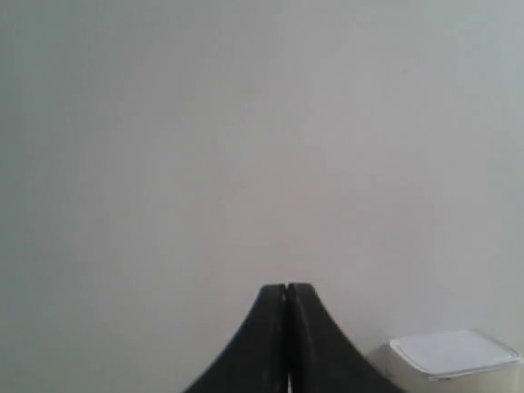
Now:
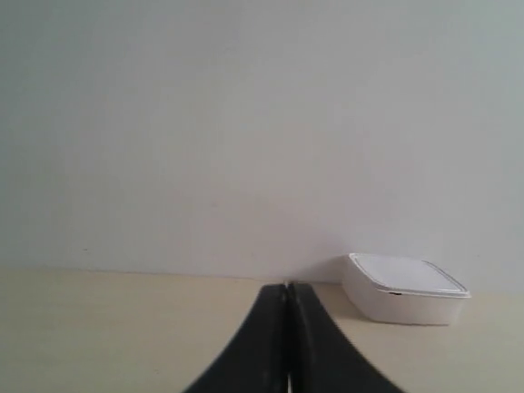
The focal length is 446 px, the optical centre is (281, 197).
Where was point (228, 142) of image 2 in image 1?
[244, 267]
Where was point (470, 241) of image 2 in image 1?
[508, 297]
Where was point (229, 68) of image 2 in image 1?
[229, 202]
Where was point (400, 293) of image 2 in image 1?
[449, 377]
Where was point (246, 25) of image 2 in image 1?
[235, 162]
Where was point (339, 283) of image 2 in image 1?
[387, 373]
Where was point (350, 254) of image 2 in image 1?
[391, 341]
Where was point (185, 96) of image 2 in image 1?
[195, 237]
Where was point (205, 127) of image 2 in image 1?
[219, 259]
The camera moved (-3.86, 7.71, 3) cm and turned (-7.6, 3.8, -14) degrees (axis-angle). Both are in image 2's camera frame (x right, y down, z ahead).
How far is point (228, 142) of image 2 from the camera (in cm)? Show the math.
Same point in image 1: (244, 267)
Lens distortion: small
With the camera's turn undone = (244, 267) rotated by (7.6, -3.8, 14) degrees = (206, 194)
Parallax in y = 194 - 142 = 52 px
Pixels from centre = 194 - 197 = -3 px
Depth = (focal length * move down - pixels from centre * move ahead) / parallax = (446 * 7.71 - (-3) * 3) / 52 = (3438.66 - (-9)) / 52 = 3447.66 / 52 = 66.3 cm
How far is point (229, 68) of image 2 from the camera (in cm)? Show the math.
Same point in image 1: (229, 202)
Lens distortion: small
With the camera's turn undone = (229, 202) rotated by (7.6, -3.8, 14) degrees = (206, 126)
Parallax in y = 126 - 68 = 58 px
Pixels from centre = 126 - 197 = -71 px
Depth = (focal length * move down - pixels from centre * move ahead) / parallax = (446 * 7.71 - (-71) * 3) / 58 = (3438.66 - (-213)) / 58 = 3651.66 / 58 = 63.0 cm
